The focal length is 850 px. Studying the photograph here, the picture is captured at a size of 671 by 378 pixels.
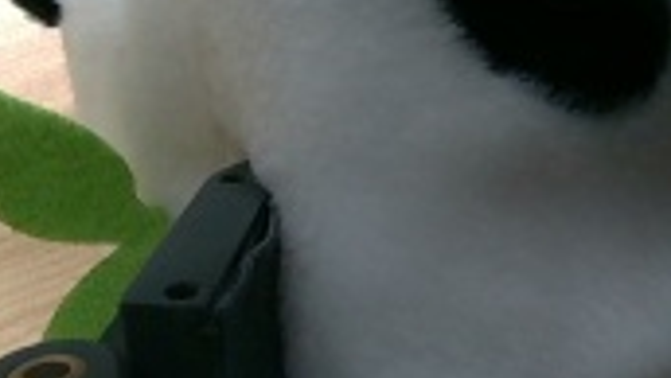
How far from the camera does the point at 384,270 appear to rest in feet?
0.317

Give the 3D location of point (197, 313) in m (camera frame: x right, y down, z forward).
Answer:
(-0.011, 0.010, 0.072)

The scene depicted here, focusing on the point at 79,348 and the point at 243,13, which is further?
the point at 243,13

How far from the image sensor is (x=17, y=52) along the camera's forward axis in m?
0.191

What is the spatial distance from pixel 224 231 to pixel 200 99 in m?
0.030

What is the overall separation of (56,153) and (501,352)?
0.082 meters

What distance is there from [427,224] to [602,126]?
2.2 cm

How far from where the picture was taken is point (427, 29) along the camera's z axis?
0.312 feet

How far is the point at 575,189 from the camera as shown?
3.53 inches

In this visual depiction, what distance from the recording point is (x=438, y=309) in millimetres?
95

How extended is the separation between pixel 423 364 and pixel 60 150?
0.243ft

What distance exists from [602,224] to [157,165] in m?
0.066

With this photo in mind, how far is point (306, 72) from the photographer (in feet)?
0.331

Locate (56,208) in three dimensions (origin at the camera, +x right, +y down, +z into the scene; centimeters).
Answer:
(-4.6, 0.3, 15.0)

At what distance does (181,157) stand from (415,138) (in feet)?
0.124

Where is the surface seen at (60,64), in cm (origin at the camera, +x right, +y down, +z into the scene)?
(-5.8, -2.7, 19.0)

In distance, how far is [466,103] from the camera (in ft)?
0.307

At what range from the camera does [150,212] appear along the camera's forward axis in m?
0.139

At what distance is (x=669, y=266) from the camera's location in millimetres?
90
